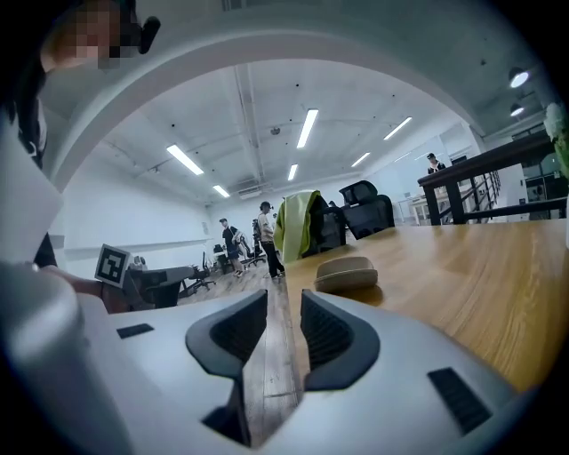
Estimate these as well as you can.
Operator: How much is the distance from the surface at [171, 237] to the surface at [175, 140]? Reply in plain English.
Robot: That's roughly 2.53 m.
Operator: What distance is there between the surface at [193, 285] and the surface at [287, 190]? Reply in plain English.
Robot: Approximately 4.88 m.
Operator: Assess if the surface at [171, 237] is at a larger distance from the camera than the surface at [287, 190]. Write 1 for yes and 0 for no.
Robot: 0
Operator: I'm trying to figure out if the surface at [304, 207] or the surface at [160, 225] is closer to the camera. Which? Reply in plain English.
Robot: The surface at [304, 207] sits closer.
Operator: what is distance of the surface at [193, 285] to the camera
Reply in plain English.
Robot: The surface at [193, 285] sits about 3.19 m away.
Operator: Which lies at the greater depth: the surface at [391, 160] or the surface at [175, 140]? Reply in plain English.
Robot: The surface at [391, 160] is deeper.
Operator: Estimate, in the real 3D scene, the distance from the surface at [160, 225] to the surface at [391, 160]. Reply in plain English.
Robot: That's roughly 7.82 m.
